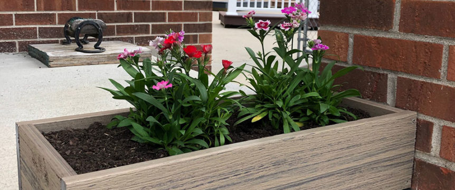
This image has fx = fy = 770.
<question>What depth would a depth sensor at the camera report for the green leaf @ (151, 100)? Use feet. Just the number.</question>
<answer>4.7</answer>
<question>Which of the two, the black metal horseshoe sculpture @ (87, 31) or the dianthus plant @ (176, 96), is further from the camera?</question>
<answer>black metal horseshoe sculpture</answer>
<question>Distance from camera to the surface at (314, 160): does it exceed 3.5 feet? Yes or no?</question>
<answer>yes</answer>
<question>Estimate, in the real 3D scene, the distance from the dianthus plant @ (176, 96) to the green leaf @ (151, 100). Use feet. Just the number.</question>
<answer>0.2</answer>
